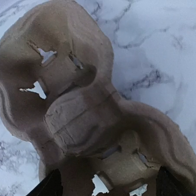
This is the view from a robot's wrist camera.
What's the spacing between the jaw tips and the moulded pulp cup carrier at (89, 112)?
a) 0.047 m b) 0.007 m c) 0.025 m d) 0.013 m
a) 0.047 m

